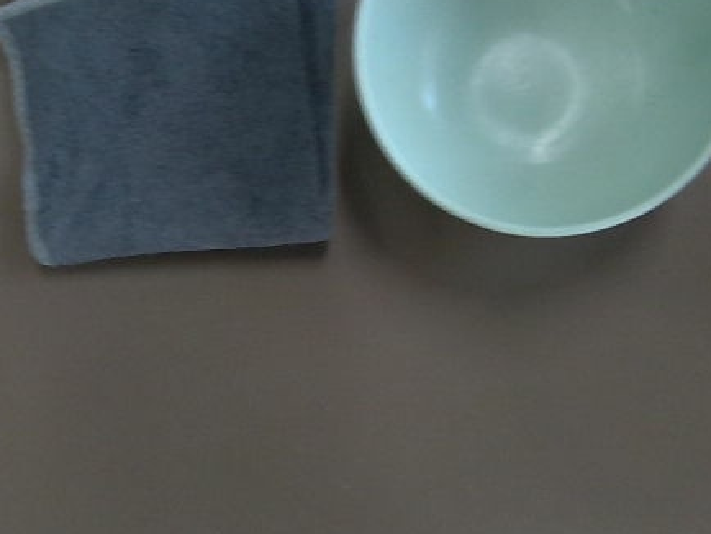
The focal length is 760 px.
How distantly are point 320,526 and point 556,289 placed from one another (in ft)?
0.455

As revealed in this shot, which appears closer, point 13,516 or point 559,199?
point 559,199

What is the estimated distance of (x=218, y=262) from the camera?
322 mm

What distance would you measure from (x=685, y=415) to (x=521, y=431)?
6.6 centimetres

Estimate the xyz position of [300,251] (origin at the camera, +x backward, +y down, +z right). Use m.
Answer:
(-0.319, -0.007, -0.023)

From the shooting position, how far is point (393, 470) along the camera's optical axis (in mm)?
312

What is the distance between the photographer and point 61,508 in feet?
1.053

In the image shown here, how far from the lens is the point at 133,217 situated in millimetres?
325

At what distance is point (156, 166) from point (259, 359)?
0.307ft

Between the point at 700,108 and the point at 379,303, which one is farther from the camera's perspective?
the point at 379,303

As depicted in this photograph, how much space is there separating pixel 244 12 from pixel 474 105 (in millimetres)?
105

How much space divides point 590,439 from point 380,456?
3.38 inches

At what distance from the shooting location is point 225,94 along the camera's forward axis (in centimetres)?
32.4

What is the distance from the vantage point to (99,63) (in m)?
0.328

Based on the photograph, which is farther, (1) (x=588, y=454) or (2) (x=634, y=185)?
(1) (x=588, y=454)

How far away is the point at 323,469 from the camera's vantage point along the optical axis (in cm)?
31.4

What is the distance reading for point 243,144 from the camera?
0.322 metres

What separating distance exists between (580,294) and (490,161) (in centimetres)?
6.6

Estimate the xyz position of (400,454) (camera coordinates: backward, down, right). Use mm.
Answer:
(-312, 78, 19)

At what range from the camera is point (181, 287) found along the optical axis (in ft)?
1.056

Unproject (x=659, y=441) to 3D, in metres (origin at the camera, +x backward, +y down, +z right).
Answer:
(-0.307, 0.071, 0.124)
